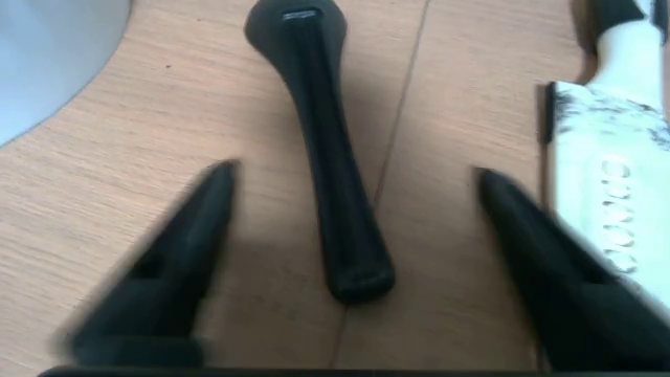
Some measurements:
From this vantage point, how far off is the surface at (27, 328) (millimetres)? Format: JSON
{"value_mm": 121}
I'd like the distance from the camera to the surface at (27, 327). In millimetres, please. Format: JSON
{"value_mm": 121}
